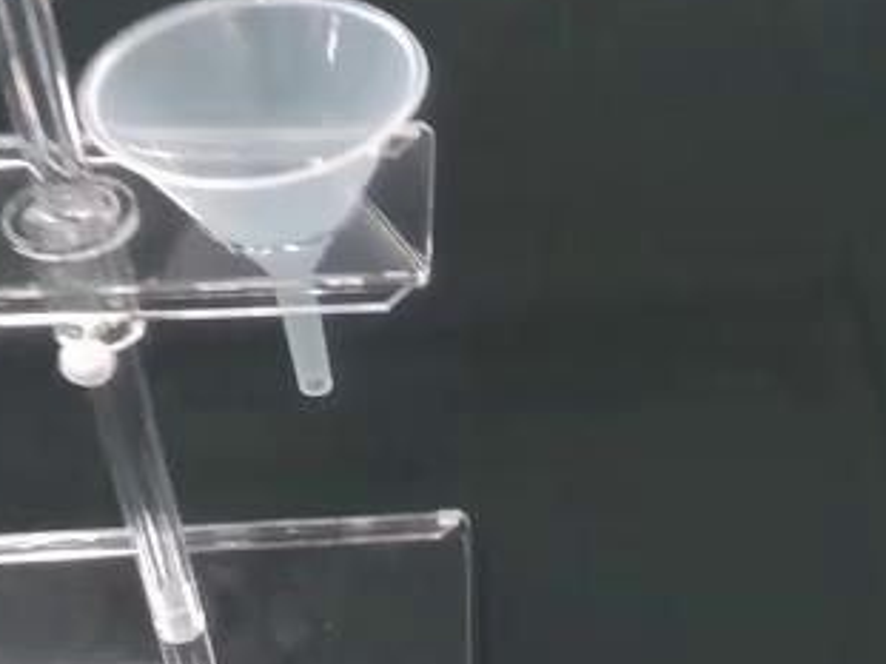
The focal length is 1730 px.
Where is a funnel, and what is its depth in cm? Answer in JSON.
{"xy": [257, 104], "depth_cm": 48.5}
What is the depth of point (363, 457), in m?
0.67
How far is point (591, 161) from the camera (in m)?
0.82
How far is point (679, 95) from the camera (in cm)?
86.8
